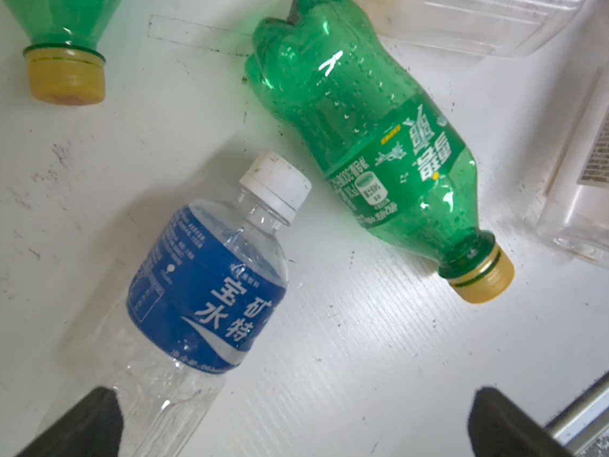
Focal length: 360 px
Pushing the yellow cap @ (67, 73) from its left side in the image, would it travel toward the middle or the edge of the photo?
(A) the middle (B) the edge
(A)
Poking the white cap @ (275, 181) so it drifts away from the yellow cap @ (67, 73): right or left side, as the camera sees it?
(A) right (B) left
(B)
